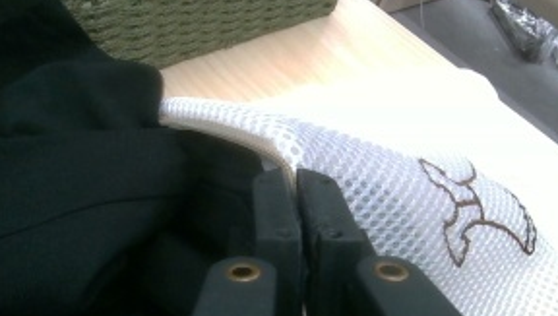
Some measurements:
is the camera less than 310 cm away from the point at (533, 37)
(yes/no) yes
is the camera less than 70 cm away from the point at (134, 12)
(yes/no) yes
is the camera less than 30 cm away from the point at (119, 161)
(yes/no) yes
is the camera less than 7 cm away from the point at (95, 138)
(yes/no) no
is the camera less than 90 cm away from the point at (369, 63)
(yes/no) yes
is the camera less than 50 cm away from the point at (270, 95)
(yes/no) yes
